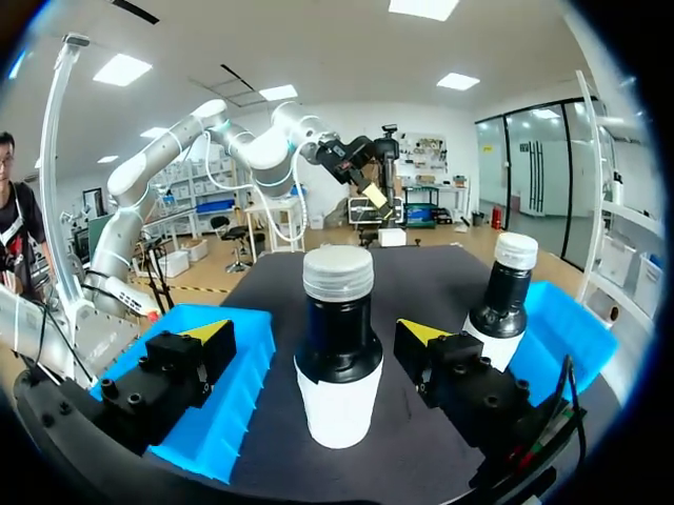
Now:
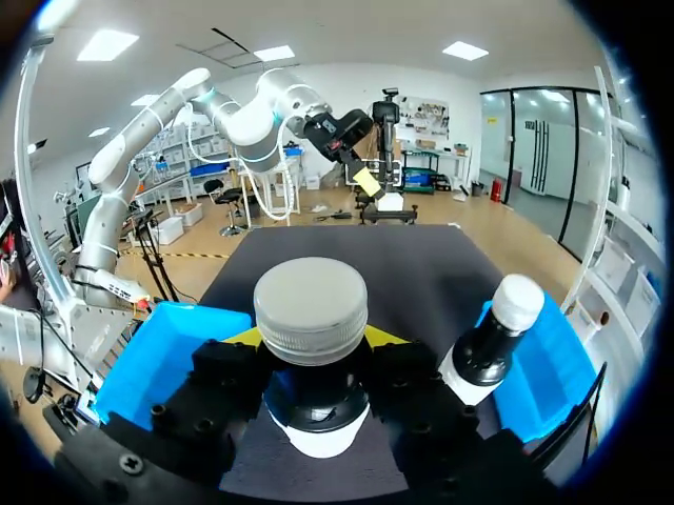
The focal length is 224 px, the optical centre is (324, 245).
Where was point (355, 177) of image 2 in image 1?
[364, 191]
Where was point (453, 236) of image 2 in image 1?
[456, 253]
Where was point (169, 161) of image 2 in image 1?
[175, 196]
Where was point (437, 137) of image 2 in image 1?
[436, 171]
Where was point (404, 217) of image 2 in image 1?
[408, 251]
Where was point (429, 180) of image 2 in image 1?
[430, 214]
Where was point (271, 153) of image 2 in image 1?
[285, 178]
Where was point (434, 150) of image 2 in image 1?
[434, 185]
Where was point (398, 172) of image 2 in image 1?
[400, 208]
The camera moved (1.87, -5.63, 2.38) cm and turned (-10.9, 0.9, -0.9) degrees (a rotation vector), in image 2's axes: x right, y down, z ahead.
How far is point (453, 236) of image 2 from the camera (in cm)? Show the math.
Match in image 1: (456, 253)
Lens distortion: too large to triangulate
Estimated depth ~ 59.5 cm
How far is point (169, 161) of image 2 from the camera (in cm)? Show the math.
Match in image 1: (175, 196)
Lens distortion: too large to triangulate
Estimated depth ~ 377.2 cm
